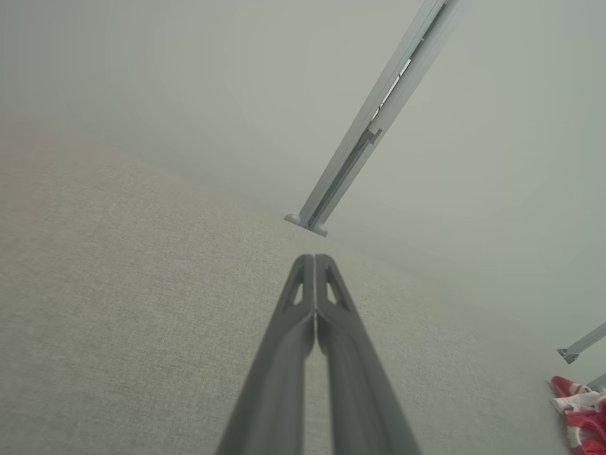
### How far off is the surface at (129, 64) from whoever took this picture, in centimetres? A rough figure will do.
59 cm

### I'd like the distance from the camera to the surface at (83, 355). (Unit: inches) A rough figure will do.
7 in

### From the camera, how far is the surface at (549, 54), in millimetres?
584 mm

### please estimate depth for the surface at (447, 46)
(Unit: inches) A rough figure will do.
23 in

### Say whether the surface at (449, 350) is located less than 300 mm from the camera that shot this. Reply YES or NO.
NO

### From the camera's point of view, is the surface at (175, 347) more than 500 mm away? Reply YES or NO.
NO

